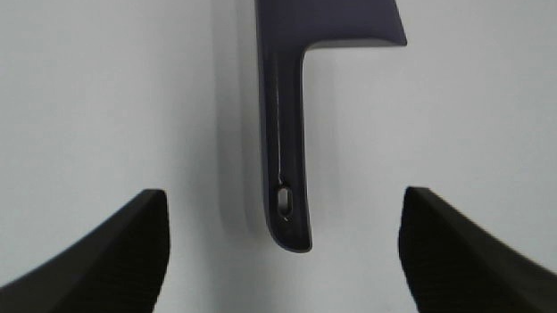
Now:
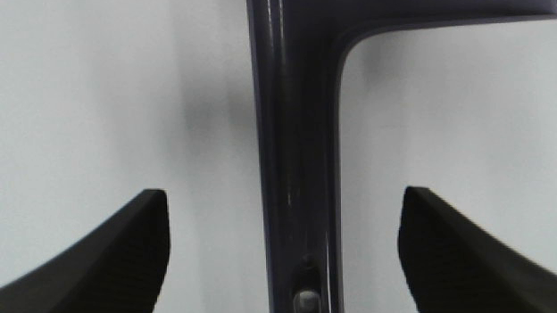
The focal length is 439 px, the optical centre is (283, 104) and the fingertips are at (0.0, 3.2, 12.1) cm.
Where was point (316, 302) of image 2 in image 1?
[289, 195]
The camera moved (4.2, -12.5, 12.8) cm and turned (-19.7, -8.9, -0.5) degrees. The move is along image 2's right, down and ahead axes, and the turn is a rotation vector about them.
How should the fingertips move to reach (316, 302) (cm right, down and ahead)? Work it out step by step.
In image 1: (289, 195)
Lens distortion: small
Without the rotation = (289, 195) rotated by (19.7, 8.9, 0.5) degrees = (358, 43)
Parallax in y = 43 - 302 = -259 px
Pixels from centre = 43 - 104 = -61 px
Depth = (focal length * move down - pixels from centre * move ahead) / parallax = (439 * (-12.5) - (-61) * 12.8) / (-259) = (-5487.5 - (-780.8)) / (-259) = -4706.7 / (-259) = 18.2 cm
Right of the camera = (x - centre x) * depth / focal length = (316 - 283) * 18.2 / 439 = 1.4 cm
Down from the camera = (y - centre y) * depth / focal length = (302 - 104) * 18.2 / 439 = 8.2 cm
Offset = (right, down, depth) - fingertips = (1.4, 8.2, 18.2) - (0.0, 3.2, 12.1) = (1.4, 5.0, 6.1) cm
Between the fingers? no
